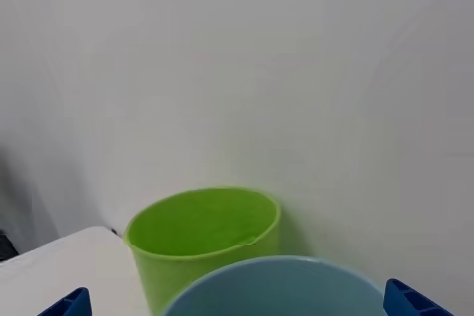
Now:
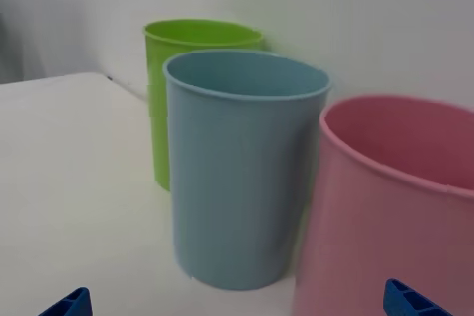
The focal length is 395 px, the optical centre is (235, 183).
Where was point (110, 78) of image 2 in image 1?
[112, 230]
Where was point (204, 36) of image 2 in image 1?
[205, 209]
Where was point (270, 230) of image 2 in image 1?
out of view
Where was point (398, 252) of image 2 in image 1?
out of view
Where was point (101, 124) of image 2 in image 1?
[105, 308]
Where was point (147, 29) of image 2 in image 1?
[133, 227]
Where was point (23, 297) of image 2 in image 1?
out of view
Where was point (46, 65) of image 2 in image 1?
[52, 213]
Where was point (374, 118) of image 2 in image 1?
out of view
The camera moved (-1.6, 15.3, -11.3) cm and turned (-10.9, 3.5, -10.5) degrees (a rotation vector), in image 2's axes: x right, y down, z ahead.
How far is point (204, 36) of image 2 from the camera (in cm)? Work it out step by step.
Match in image 1: (205, 209)
Lens distortion: small
With the camera's turn undone = (205, 209) rotated by (10.9, -3.5, 10.5) degrees = (183, 126)
Shift in y = 126 − 36 = 90 px
Pixels from centre = 126 − 183 = -57 px
Depth = (focal length × move down − pixels from centre × move ahead) / shift = (395 × 15.3 − (-57) × (-11.3)) / 90 = (6043.5 − 644.1) / 90 = 5399.4 / 90 = 60.0 cm
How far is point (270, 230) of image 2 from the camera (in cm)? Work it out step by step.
Match in image 1: out of view, so can't triangulate
Depth ≈ 39.3 cm
